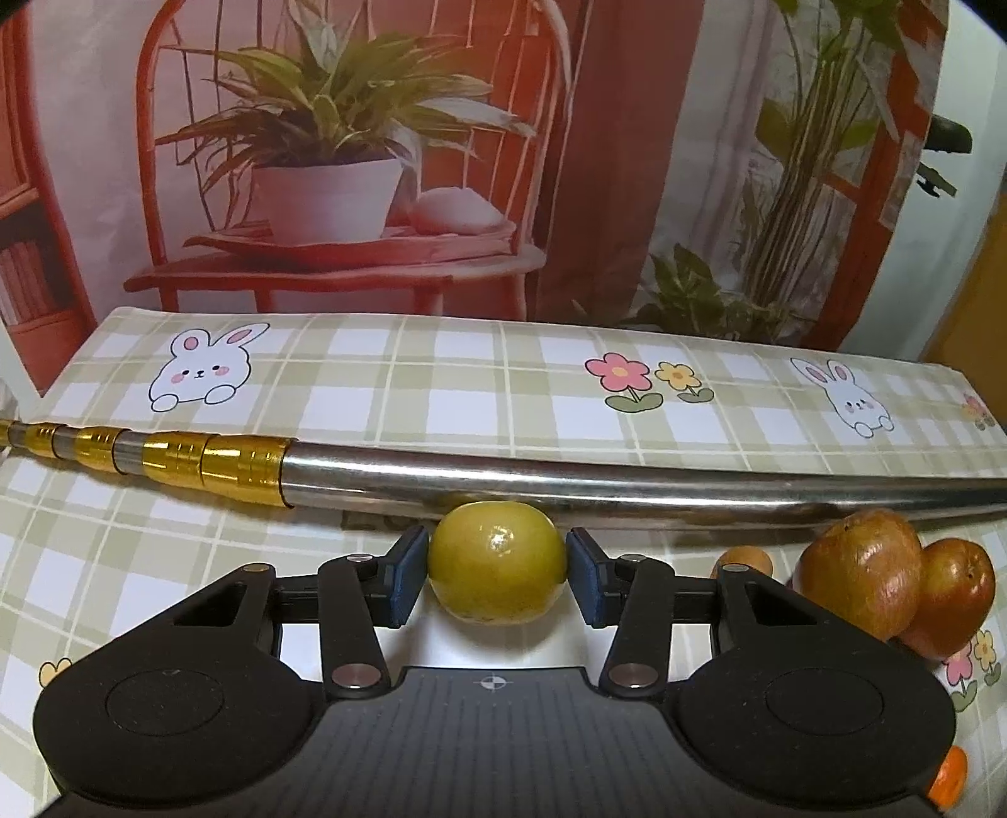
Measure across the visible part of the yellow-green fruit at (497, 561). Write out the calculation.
True size ≈ 3.7 cm
Edges: (497, 501), (497, 624)
Size in the image = 624 - 501 = 123 px
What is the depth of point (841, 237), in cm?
42.4
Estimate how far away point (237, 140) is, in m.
0.298
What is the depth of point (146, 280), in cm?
36.8
